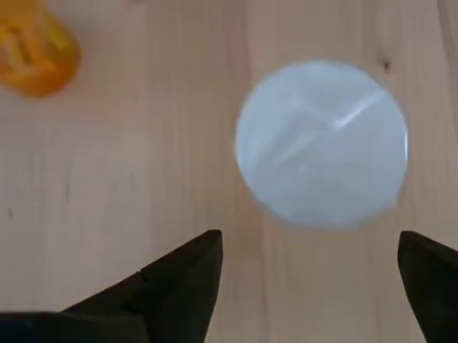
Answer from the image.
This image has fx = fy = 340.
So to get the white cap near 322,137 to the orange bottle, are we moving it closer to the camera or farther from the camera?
farther

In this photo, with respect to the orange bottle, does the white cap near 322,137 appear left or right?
right

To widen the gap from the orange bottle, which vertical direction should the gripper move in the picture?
down

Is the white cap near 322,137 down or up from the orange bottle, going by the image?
down

